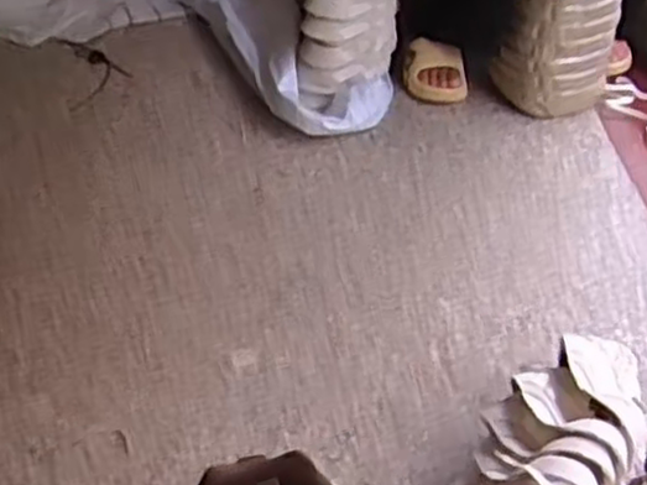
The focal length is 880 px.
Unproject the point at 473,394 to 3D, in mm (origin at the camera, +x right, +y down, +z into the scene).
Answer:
(187, 188, 1071)

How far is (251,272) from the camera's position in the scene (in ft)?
4.070

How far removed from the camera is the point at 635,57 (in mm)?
1657

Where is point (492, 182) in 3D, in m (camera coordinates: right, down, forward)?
(0.274, -0.094, 1.398)

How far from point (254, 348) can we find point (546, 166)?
1.983ft

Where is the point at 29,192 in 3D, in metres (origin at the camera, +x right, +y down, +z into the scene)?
(-0.444, -0.074, 1.375)

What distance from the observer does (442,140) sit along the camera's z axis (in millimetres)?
1481

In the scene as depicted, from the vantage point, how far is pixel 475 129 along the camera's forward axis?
1501 millimetres

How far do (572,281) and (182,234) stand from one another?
1.852 feet

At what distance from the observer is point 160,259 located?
1260mm

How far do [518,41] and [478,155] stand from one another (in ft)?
0.656

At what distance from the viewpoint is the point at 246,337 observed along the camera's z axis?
1143mm

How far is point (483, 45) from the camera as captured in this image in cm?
152.5

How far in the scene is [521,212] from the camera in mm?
1345

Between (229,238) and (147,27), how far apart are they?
620 millimetres

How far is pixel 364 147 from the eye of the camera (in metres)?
1.460
